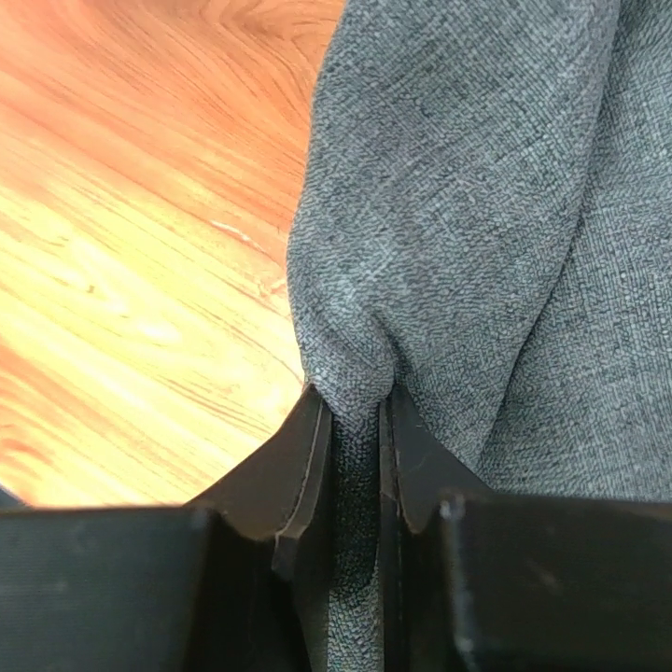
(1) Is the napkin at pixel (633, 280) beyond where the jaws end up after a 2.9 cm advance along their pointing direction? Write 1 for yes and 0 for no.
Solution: 0
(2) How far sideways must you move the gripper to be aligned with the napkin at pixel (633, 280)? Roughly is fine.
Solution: right: 6 cm
